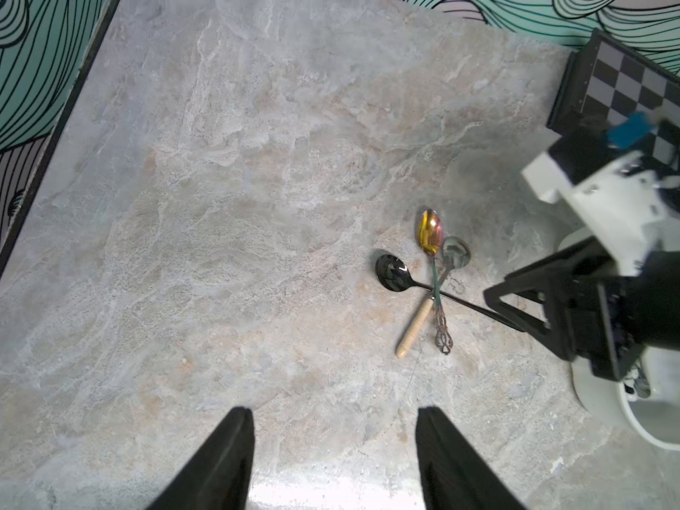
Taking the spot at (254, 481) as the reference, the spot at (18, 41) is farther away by 5.4 cm.
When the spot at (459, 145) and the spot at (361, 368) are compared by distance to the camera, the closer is the spot at (361, 368).
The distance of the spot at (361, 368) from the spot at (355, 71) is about 38.7 cm.
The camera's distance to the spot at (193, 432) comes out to 27.4 cm.
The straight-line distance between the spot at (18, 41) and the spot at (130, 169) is 18.4 cm.
